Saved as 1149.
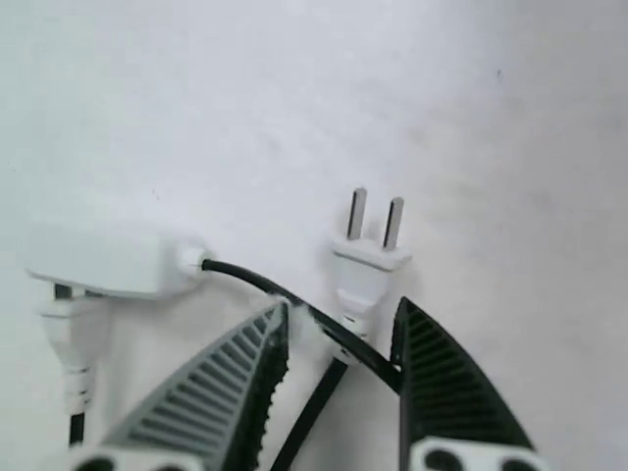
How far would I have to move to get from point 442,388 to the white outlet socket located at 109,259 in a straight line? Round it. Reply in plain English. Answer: Around 11 cm, point to point.
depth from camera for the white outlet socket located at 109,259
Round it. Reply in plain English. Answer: Depth: 15 cm.
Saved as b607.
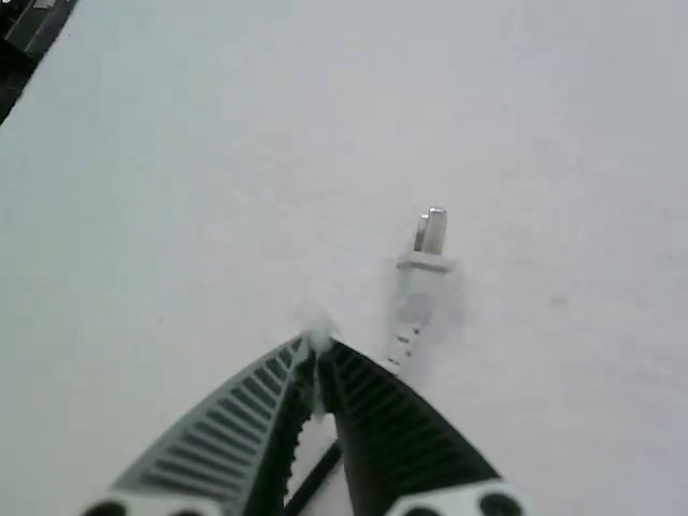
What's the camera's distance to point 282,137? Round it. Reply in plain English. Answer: 18 cm or so.
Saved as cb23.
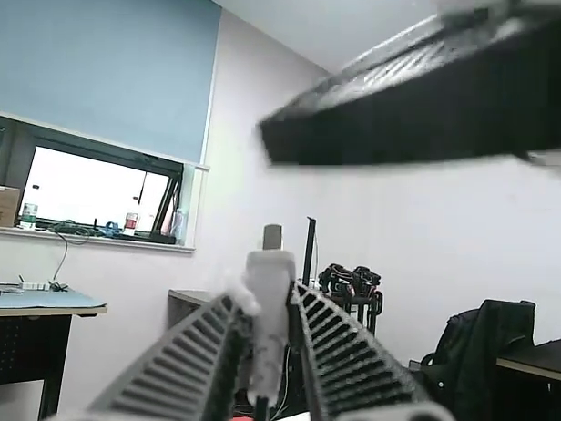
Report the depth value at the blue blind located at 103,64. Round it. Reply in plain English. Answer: Somewhere near 165 cm.
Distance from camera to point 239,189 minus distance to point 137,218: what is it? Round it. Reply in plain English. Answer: 34 cm, approximately.
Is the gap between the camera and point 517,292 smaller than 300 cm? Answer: Yes
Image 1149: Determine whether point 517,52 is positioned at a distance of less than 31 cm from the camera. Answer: Yes
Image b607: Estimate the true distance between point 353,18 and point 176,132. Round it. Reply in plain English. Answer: I get 8 cm.
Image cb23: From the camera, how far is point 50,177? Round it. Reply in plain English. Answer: It's about 159 cm away.
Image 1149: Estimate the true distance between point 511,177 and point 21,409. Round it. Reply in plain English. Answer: Looks like 22 cm.
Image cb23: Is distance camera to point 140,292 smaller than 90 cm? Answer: No
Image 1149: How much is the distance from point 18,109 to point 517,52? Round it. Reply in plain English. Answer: About 18 cm.
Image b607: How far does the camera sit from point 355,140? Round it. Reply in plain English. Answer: Close to 17 cm.
